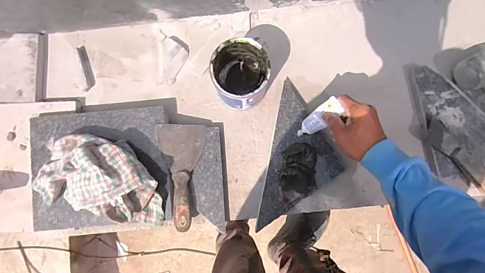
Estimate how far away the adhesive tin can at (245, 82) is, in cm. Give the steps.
Opposite edges: (240, 36), (240, 110)
True size ≈ 13.8 cm
Size in pixels = 110 - 36 = 74 px
Focal length ≈ 290 px
Distance = focal length × true size / size in pixels = 290 × 13.8 / 74 = 54.1 cm
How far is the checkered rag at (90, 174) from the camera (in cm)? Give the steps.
Opposite edges: (32, 181), (164, 215)
True size ≈ 24.1 cm
Size in pixels = √((164 - 32)² + (215 - 181)²) = 136 px
Distance = focal length × true size / size in pixels = 290 × 24.1 / 136 = 51.4 cm
